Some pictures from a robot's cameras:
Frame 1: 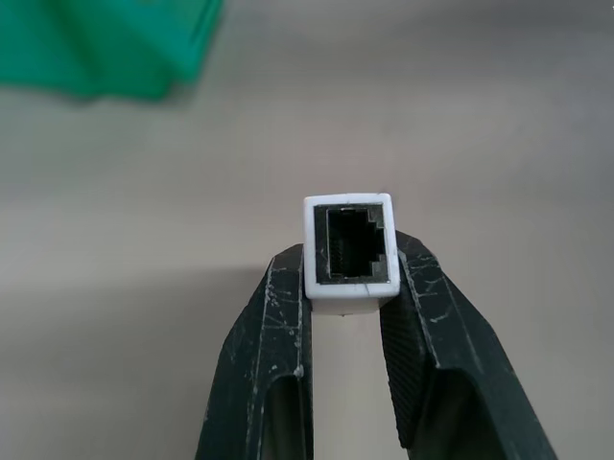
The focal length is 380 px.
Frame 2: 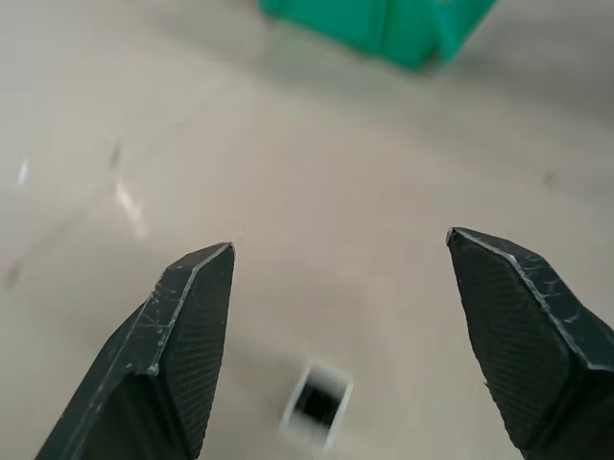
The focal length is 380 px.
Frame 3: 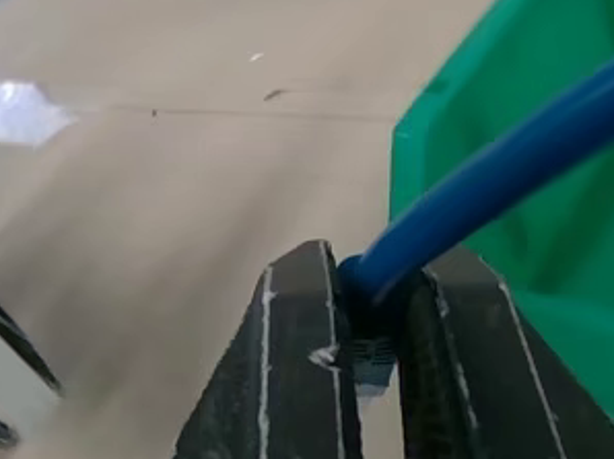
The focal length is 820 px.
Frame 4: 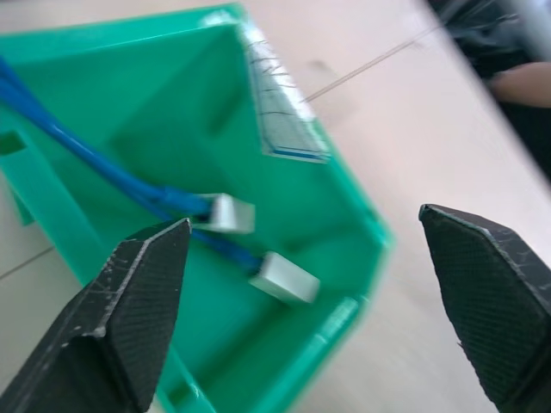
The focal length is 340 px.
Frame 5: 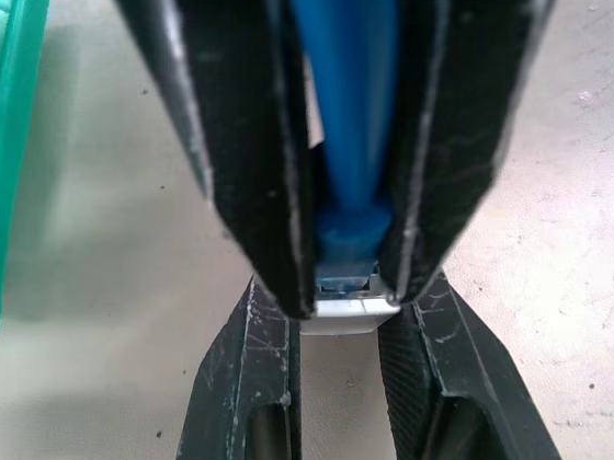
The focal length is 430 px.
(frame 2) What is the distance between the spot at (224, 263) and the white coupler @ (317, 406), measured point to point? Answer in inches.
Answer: My estimate is 1.9 inches.
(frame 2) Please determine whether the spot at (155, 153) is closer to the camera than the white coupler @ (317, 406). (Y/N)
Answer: N.
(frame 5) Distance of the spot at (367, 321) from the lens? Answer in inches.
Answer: 3.1 inches, roughly.
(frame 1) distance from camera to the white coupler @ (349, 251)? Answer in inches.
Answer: Estimated at 3.3 inches.
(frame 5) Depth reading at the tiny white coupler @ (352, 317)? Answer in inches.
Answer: Somewhere near 2.9 inches.
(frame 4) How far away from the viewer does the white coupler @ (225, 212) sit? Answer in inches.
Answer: 7.7 inches, roughly.
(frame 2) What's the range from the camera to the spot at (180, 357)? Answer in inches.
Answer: Around 2.6 inches.
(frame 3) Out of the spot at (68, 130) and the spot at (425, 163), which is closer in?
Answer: Looks like the spot at (425, 163).
